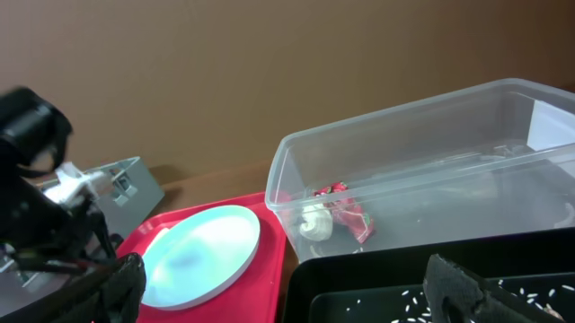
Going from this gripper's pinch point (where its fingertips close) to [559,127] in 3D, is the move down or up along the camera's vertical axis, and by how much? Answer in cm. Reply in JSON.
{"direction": "up", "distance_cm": 6.8}

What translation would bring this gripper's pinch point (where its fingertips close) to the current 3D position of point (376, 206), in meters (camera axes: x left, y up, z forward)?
(-0.083, -0.007, 0.166)

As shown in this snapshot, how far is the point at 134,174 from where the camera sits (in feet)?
1.94

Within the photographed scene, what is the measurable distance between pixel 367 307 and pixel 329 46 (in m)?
0.43

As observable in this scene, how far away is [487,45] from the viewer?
495 mm

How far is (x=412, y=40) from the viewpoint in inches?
19.87

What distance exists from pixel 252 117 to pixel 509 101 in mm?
425

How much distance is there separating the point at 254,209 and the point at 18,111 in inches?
12.38

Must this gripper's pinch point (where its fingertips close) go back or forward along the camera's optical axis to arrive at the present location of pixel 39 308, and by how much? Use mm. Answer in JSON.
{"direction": "back", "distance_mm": 36}

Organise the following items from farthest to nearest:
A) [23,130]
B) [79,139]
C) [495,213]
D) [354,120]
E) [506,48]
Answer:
1. [79,139]
2. [506,48]
3. [354,120]
4. [23,130]
5. [495,213]

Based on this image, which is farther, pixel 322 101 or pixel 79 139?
pixel 79 139

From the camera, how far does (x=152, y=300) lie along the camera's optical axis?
0.36 m

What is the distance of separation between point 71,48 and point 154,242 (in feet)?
1.45

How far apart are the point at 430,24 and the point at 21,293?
2.351 ft

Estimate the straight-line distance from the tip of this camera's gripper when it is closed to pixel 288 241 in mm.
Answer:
294

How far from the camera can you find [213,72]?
571mm

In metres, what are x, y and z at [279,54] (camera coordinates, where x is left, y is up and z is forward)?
(0.009, 0.197, 0.540)

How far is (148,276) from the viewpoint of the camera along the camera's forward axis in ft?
1.33

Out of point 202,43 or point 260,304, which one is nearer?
point 260,304

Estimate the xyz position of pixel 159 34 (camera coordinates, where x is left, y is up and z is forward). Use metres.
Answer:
(0.238, 0.240, 0.550)

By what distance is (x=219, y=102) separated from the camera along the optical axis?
23.56 inches

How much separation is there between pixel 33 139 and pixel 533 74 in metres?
0.74

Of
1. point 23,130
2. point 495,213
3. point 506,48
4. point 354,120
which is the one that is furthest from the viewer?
point 506,48

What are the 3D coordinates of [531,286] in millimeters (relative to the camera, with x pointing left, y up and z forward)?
(-203, -104, 237)

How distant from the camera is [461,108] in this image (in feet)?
1.25

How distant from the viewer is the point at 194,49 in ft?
1.82

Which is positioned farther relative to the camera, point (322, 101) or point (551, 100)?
point (322, 101)
